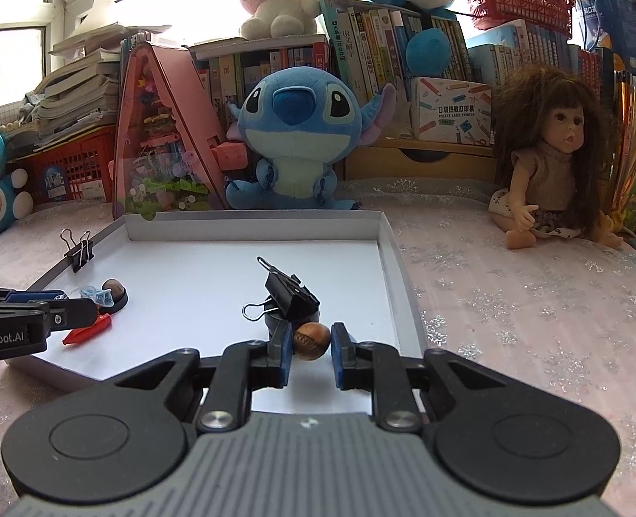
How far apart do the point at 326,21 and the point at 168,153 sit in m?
0.310

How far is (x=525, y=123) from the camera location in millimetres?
302

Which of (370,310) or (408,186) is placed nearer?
(370,310)

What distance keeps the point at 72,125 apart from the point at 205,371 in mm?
573

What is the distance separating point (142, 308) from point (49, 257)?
0.724 feet

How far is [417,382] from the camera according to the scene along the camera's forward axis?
0.083 m

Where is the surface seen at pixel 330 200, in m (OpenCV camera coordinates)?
(0.015, -0.067, 0.360)

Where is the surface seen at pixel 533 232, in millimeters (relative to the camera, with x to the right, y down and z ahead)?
(261, -30, 319)

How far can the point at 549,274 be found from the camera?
0.258 metres

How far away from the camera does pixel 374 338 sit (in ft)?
0.664

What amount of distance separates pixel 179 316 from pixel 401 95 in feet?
1.457

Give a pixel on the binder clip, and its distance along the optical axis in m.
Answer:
[291, 299], 0.175 m

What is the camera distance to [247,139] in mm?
357

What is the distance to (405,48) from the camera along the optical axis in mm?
409

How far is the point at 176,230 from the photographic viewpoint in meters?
0.330

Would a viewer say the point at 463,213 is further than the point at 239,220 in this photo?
Yes

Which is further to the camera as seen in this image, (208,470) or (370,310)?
(370,310)

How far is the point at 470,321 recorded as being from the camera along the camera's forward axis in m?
0.212

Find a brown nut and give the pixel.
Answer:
(311, 341)
